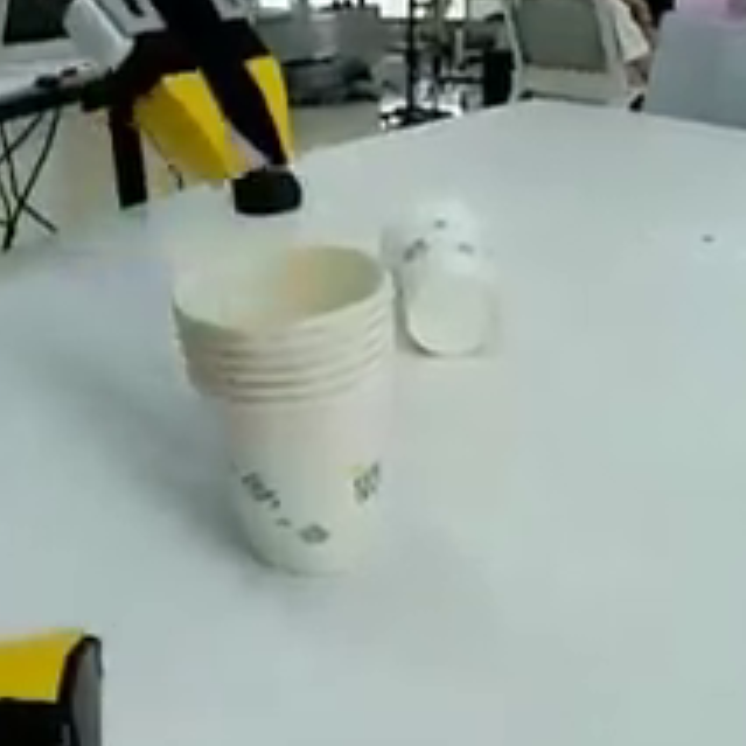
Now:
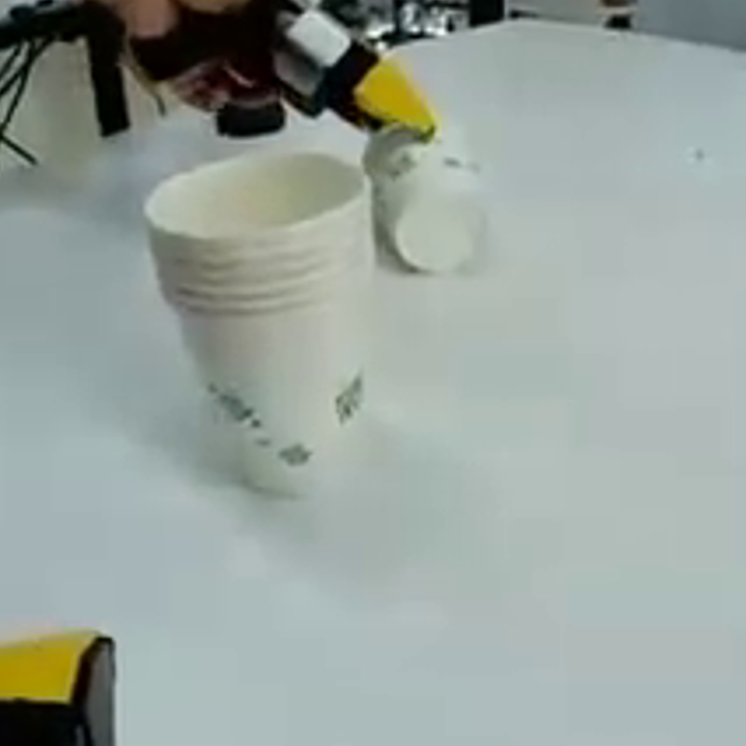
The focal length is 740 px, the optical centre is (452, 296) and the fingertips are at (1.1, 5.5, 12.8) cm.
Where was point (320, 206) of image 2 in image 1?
[343, 299]
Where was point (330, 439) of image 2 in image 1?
[348, 520]
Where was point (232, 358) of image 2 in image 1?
[254, 443]
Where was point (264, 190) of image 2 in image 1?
[288, 283]
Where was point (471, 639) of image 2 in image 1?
[480, 711]
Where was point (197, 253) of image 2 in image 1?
[222, 342]
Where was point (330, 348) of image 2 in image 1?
[351, 434]
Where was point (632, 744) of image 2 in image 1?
out of view
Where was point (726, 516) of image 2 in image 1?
[729, 588]
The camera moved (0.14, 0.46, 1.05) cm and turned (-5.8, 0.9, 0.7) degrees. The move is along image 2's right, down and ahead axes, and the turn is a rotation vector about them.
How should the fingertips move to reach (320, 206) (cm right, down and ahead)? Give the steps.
Match in image 1: (343, 299)
Lens distortion: too large to triangulate
Estimated depth ≈ 25.2 cm
Right of the camera = (x − centre x) × depth / focal length = (320 − 452) × 25.2 / 740 = -4.5 cm
Down from the camera = (y − centre y) × depth / focal length = (206 − 296) × 25.2 / 740 = -3.1 cm
From the fingertips = (right, down, depth) − fingertips = (-4.5, -3.1, 25.2) − (1.1, 5.5, 12.8) = (-5.6, -8.6, 12.4) cm
Would closing now pinch that exact spot? no
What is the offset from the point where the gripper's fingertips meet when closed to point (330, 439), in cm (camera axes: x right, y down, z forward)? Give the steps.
Match in image 1: (348, 520)
Lens distortion: too large to triangulate
Estimated depth ≈ 25.0 cm
Right of the camera ≈ -4.2 cm
Down from the camera ≈ 5.0 cm
From the fingertips = (right, down, depth) − fingertips = (-4.2, 5.0, 25.0) − (1.1, 5.5, 12.8) = (-5.3, -0.5, 12.2) cm
Would closing now pinch that exact spot? no
